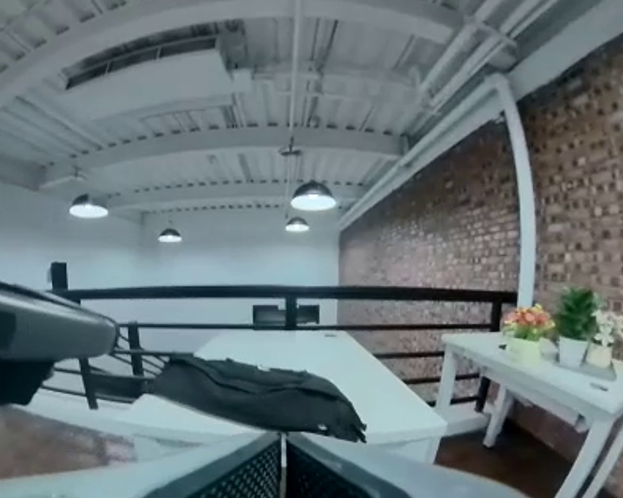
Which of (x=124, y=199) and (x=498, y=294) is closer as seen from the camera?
(x=498, y=294)

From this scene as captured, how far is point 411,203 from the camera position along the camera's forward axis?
3184 millimetres

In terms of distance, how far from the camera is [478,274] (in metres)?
1.897

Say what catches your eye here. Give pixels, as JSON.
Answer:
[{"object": "bag", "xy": [250, 386]}]

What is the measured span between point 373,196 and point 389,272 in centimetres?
148.6

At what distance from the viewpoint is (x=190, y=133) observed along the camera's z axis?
113.93 inches

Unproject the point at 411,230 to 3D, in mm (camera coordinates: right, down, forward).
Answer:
(1322, -282, 3157)

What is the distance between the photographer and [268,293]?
3.963 ft

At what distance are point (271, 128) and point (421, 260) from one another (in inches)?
97.33

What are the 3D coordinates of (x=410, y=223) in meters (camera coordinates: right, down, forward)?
(1.316, -0.368, 3.203)

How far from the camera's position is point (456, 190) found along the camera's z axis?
7.502 feet

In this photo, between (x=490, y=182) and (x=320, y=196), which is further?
(x=320, y=196)

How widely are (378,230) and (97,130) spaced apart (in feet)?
14.610

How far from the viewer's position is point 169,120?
8.537ft

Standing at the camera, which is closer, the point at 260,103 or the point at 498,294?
the point at 498,294

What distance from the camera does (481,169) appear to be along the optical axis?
1.936 metres

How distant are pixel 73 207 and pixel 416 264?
440.5 centimetres

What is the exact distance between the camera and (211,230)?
550.5 cm
